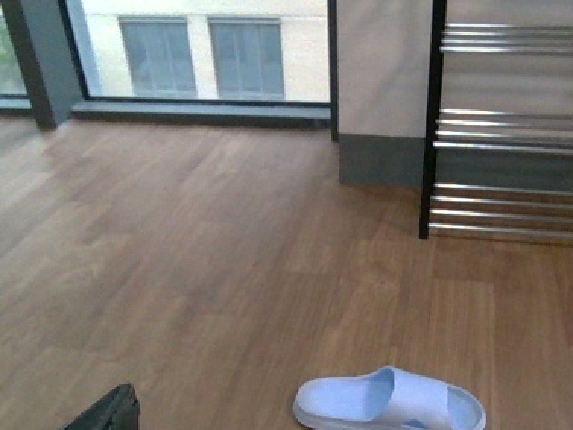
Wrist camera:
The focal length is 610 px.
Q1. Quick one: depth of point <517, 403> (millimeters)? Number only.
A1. 744

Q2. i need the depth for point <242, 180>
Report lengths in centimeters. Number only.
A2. 145.7

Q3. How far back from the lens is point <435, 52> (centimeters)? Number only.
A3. 104.0

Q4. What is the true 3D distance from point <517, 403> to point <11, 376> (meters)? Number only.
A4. 0.703

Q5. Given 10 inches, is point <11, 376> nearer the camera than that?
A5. no

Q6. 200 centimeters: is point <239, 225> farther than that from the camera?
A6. no

